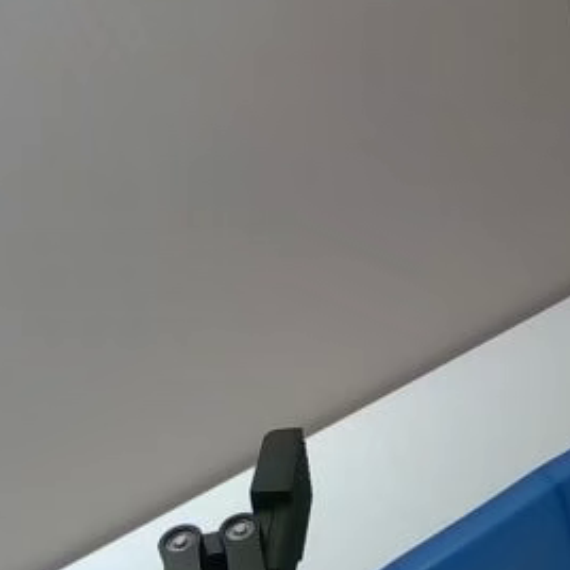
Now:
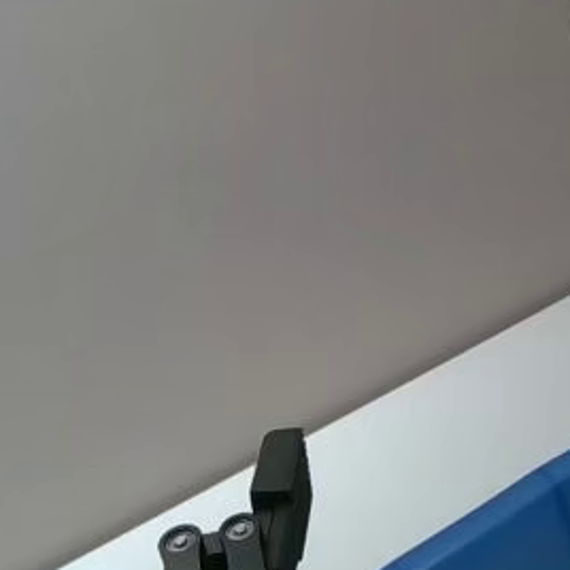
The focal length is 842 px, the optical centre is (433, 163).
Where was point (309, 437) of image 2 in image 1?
[309, 438]
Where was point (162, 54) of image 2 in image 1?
[163, 54]
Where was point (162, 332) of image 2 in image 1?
[163, 333]
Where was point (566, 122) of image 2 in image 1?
[567, 122]
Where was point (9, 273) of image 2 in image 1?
[9, 273]
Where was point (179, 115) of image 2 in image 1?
[180, 116]
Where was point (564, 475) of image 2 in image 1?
[565, 475]
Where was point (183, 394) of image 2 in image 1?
[184, 395]
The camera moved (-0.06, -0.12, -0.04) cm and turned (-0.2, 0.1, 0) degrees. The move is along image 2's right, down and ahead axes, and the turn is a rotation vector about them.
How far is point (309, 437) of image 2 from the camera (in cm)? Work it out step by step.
Match in image 1: (309, 438)
Lens distortion: small
With the camera's turn undone = (309, 438) rotated by (0.2, -0.1, 0) degrees = (308, 435)
Disparity in y = 435 − 437 = -2 px, too small to triangulate
Depth ≈ 52.9 cm
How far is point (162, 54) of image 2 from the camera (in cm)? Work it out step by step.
Match in image 1: (163, 54)
Lens distortion: small
With the camera's turn undone = (163, 54) rotated by (0.2, -0.1, 0) degrees = (161, 51)
Disparity in y = 51 − 54 = -3 px, too small to triangulate
Depth ≈ 46.9 cm
